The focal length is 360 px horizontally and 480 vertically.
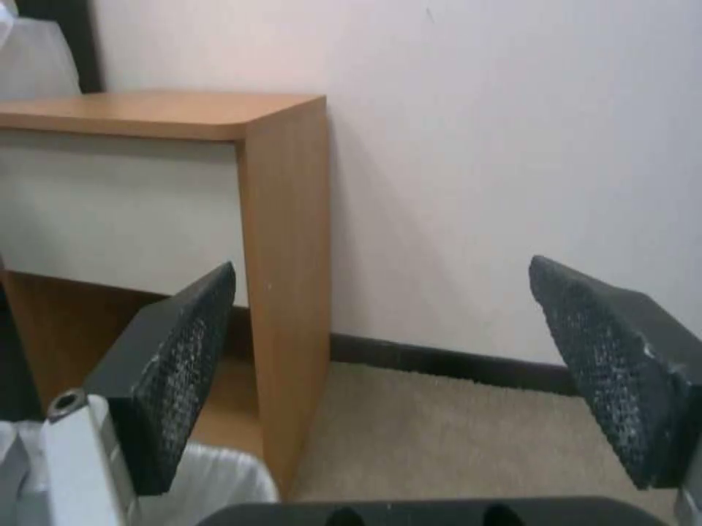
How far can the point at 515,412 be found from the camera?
715 mm

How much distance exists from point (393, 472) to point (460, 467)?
0.12m

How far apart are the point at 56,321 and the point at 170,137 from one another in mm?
394

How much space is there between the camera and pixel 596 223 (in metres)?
0.65

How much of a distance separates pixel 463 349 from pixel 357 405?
0.820 ft

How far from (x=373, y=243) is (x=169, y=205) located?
0.42 metres

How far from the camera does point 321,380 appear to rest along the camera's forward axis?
0.75 metres

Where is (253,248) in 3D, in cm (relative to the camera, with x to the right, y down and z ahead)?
(-11.2, -1.4, 40.6)

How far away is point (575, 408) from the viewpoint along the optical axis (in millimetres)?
723

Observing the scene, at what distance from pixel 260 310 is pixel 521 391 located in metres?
0.60

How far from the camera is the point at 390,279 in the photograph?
2.484ft

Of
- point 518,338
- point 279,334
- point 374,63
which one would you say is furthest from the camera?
point 518,338

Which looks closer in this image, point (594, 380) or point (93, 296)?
point (594, 380)

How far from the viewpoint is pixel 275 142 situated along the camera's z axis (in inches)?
17.43

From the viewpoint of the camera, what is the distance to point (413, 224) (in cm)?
71.2

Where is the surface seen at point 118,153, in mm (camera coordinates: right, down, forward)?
(-267, -95, 403)

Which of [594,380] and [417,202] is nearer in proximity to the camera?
[594,380]

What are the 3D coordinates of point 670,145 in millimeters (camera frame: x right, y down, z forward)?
(533, -149, 586)

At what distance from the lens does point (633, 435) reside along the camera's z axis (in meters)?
0.08

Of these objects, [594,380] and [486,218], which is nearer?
[594,380]

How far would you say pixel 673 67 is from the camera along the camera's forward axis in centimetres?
55.2

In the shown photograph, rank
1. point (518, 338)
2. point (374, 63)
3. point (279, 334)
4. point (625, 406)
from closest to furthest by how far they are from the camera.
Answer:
point (625, 406)
point (279, 334)
point (374, 63)
point (518, 338)

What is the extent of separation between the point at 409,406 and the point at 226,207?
49.6 centimetres
